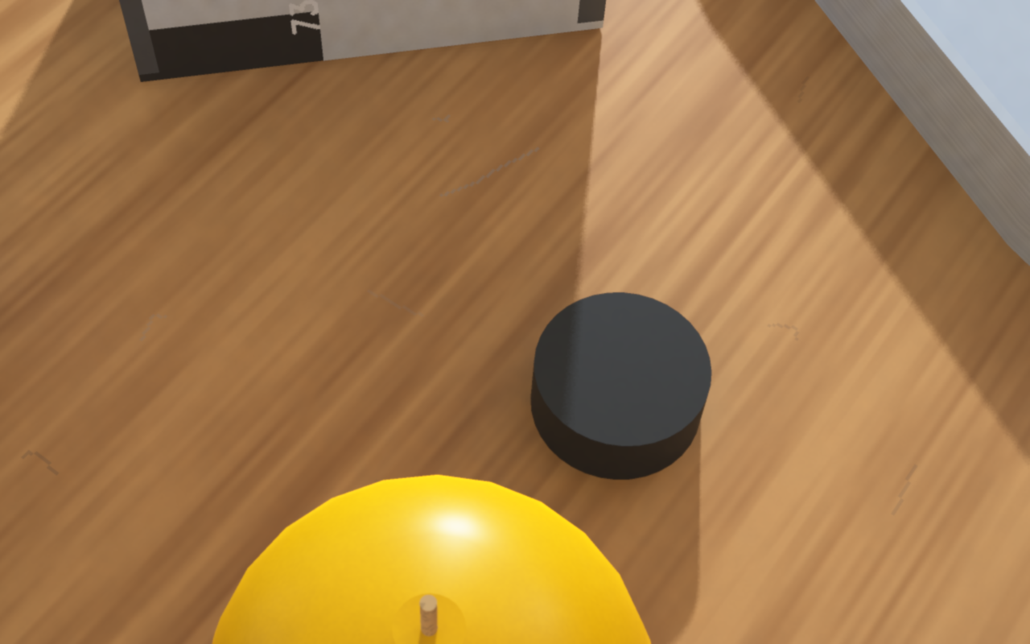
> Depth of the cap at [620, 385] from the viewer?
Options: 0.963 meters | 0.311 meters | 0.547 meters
0.311 meters
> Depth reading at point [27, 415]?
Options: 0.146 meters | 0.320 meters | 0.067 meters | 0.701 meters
0.320 meters
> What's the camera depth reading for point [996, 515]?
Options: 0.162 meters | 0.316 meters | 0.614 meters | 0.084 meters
0.316 meters
